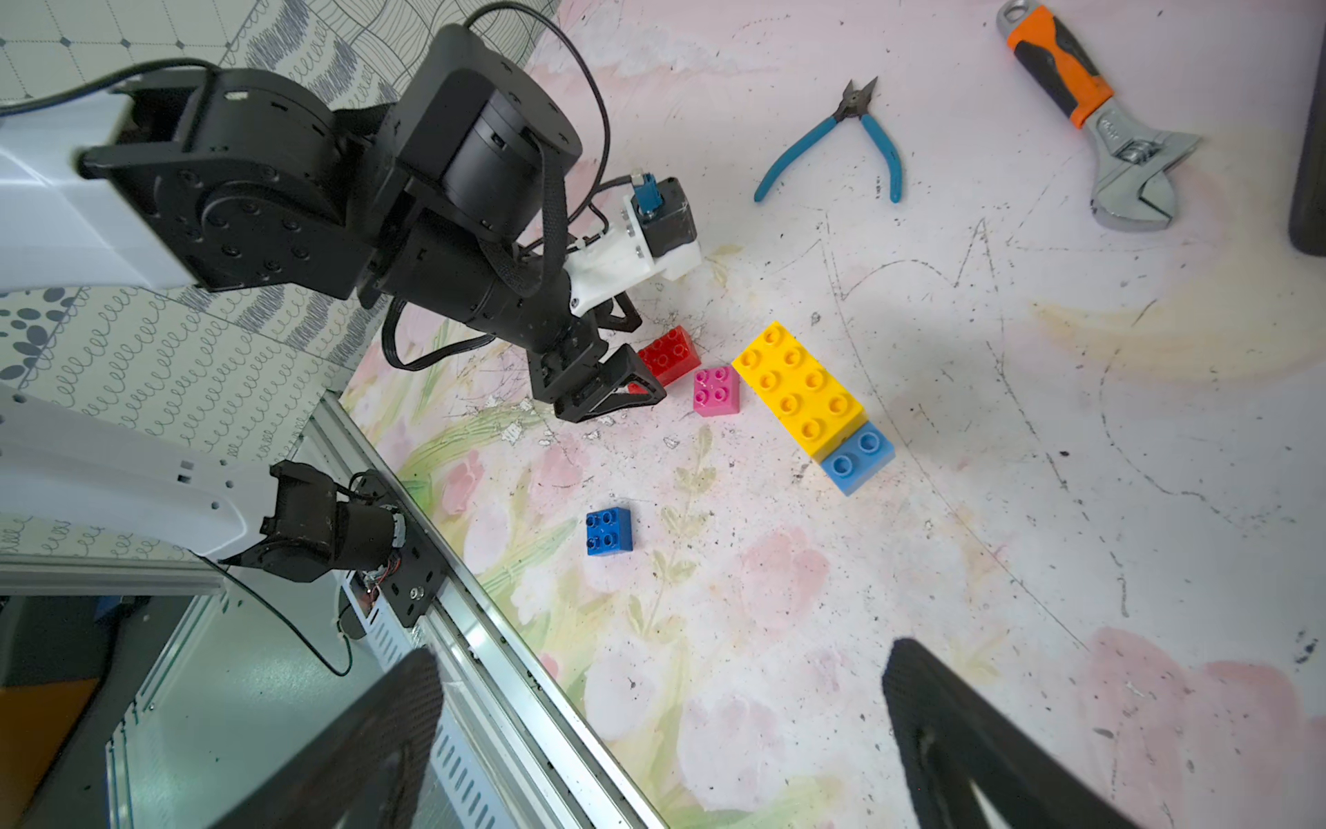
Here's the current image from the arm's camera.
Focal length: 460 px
To make the pink brick at <715, 381> as far from the camera as the oblong yellow studded plastic brick at <817, 410>, which way would the pink brick at <715, 381> need to move, toward the camera or away from the camera?
Answer:
Toward the camera
Which of the pink brick at <715, 381> or the oblong yellow studded plastic brick at <817, 410> could a straight wire from the camera reach using the shorter length?
Answer:
The oblong yellow studded plastic brick
